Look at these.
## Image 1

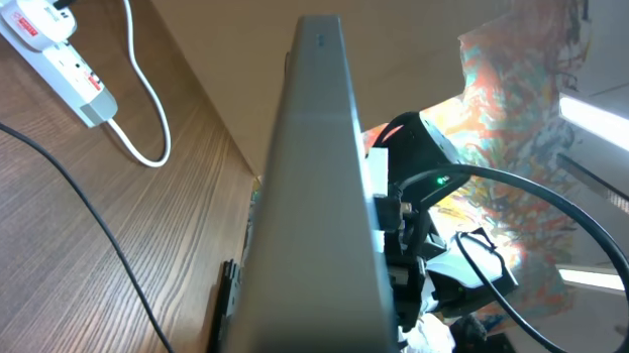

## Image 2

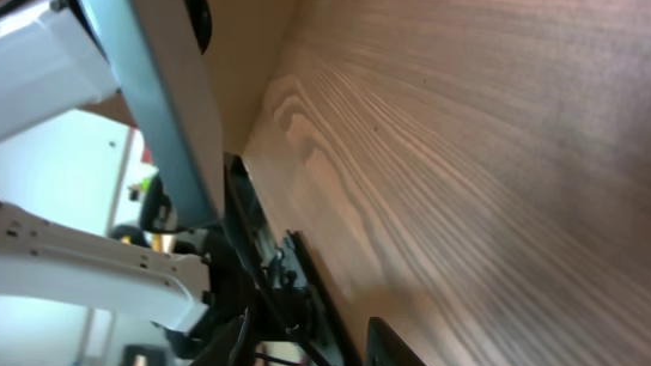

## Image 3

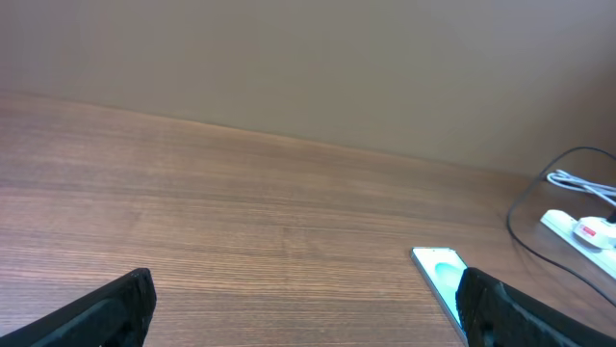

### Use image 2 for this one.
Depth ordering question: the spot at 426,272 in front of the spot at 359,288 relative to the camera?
yes

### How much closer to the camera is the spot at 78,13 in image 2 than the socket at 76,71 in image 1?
21 centimeters

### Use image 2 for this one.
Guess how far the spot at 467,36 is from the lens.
37 centimeters

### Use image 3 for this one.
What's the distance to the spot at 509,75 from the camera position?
64 centimeters

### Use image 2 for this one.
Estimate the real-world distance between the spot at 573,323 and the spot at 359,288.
23 centimeters

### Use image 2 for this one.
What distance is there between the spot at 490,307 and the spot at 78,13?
32 centimeters

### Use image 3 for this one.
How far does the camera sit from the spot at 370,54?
57 centimeters

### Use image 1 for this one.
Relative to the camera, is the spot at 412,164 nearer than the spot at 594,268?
yes

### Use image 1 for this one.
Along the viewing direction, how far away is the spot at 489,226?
294 centimeters

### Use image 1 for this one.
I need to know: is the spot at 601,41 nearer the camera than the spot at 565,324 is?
yes

